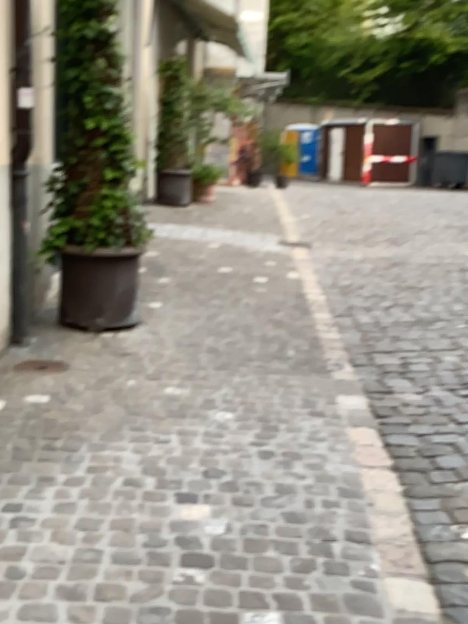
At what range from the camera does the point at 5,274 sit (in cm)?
446

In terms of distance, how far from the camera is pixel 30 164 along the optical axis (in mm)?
4880

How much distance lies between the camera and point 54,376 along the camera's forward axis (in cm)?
433

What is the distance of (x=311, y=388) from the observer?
4438mm

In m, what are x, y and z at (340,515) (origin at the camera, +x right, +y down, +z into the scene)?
(0.38, 0.73, 3.07)

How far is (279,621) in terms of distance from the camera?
2.40 meters

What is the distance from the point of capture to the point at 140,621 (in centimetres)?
236

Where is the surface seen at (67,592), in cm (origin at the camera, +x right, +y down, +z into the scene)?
(-48, 81, 248)

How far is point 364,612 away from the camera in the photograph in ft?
8.13

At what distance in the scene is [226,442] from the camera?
3.63 meters

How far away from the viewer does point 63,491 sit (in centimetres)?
310

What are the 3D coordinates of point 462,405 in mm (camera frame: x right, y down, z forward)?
(1143, 467, 4285)

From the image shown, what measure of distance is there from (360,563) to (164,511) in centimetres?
70
